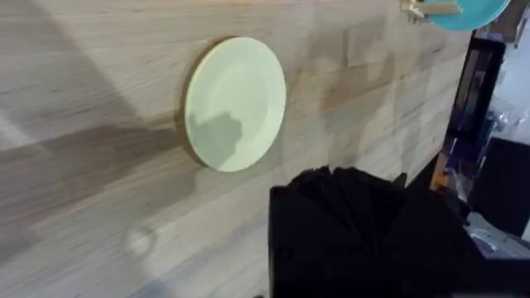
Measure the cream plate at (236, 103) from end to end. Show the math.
Real size ≈ 11.4 cm
Endpoints: (217, 170), (250, 37)
Size in the image = sqrt((250 - 217)^2 + (170 - 37)^2) = 137 px
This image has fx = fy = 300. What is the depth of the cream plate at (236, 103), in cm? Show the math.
Depth = focal length * real size / size in the image = 300 * 11.4 / 137 = 25.0 cm
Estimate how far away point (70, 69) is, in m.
0.165
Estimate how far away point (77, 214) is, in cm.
18.9
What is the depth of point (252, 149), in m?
0.290
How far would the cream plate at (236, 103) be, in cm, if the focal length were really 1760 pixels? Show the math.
Depth = focal length * real size / size in the image = 1760 * 11.4 / 137 = 146.5 cm
